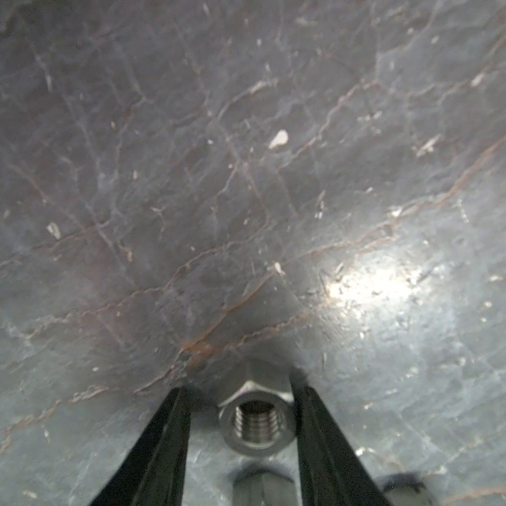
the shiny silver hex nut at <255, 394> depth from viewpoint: 85 mm.
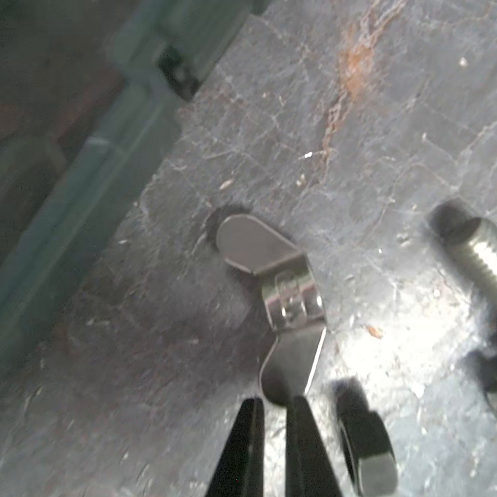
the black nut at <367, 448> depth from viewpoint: 101 mm.
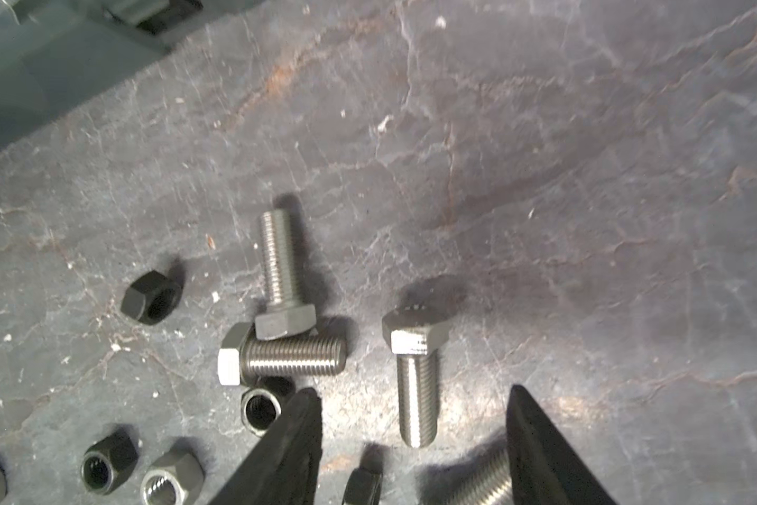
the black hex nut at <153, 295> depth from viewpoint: 159 mm.
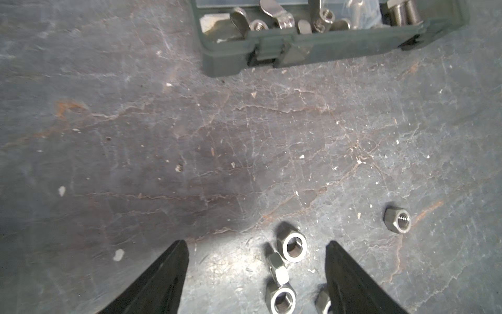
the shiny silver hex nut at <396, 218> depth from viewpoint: 187 mm.
